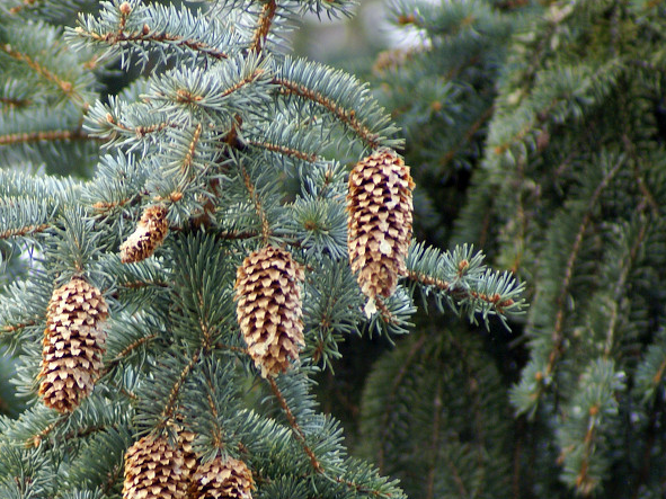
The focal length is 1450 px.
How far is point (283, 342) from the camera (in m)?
0.736
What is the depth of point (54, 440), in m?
0.830
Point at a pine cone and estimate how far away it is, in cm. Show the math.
Position in the image: (379, 223)
Edges: (373, 312), (383, 151)
Apparent size = sqrt((383 - 373)**2 + (312 - 151)**2) = 161 px
Actual size ~ 8.3 cm
Depth = focal length * actual size / apparent size = 1450 * 8.3 / 161 = 74.8 cm
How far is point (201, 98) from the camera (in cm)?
75.0
